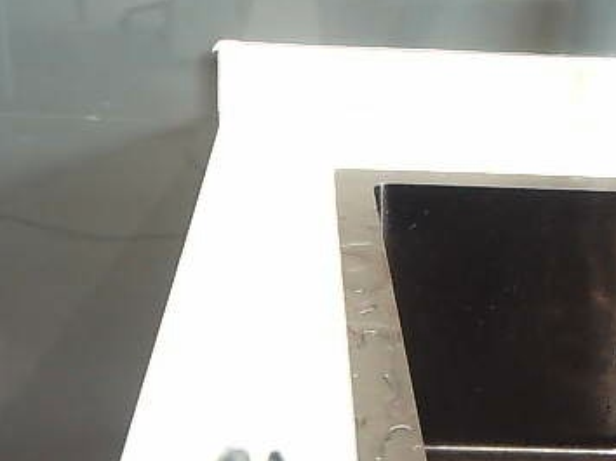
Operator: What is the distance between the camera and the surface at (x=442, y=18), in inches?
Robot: I'd estimate 23.5 in.
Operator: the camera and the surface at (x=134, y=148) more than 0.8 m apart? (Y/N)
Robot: N.
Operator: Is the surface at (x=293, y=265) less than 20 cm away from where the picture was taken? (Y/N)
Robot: N.
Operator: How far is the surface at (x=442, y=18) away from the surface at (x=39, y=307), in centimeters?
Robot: Looks like 41.3 cm.
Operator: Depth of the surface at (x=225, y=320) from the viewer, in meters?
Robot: The depth is 0.353 m.
